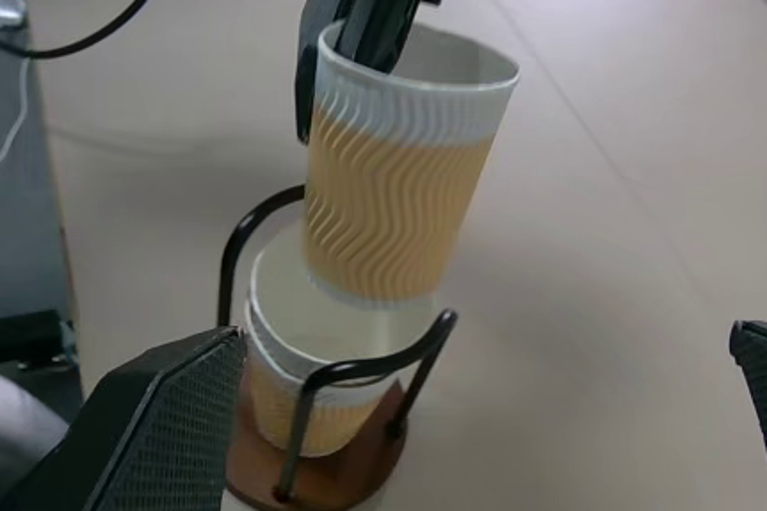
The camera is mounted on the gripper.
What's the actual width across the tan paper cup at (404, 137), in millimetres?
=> approximately 54 millimetres
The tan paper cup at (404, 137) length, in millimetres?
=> approximately 95 millimetres
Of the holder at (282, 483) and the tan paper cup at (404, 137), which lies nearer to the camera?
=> the tan paper cup
